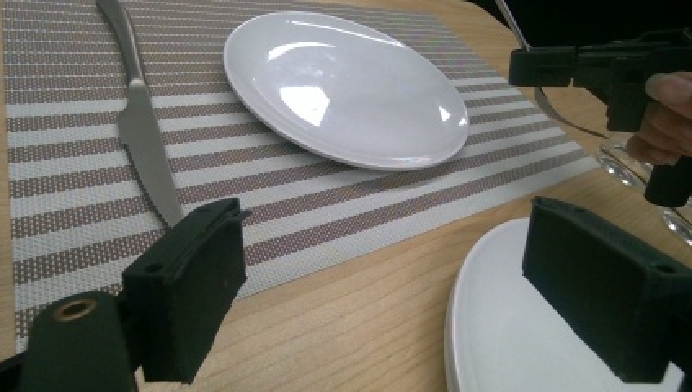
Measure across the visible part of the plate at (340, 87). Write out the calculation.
Physical size ≈ 19.5 cm
Edge pixels: (225, 51), (468, 132)
Apparent size = √((468 - 225)² + (132 - 51)²) = 256 px
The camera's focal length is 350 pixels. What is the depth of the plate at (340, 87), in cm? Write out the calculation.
Distance = focal length × physical size / apparent size = 350 × 19.5 / 256 = 26.7 cm
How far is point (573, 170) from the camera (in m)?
0.333
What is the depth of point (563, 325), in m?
0.201
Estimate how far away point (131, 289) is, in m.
0.062
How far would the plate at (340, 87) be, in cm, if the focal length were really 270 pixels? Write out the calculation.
Distance = focal length × physical size / apparent size = 270 × 19.5 / 256 = 20.6 cm
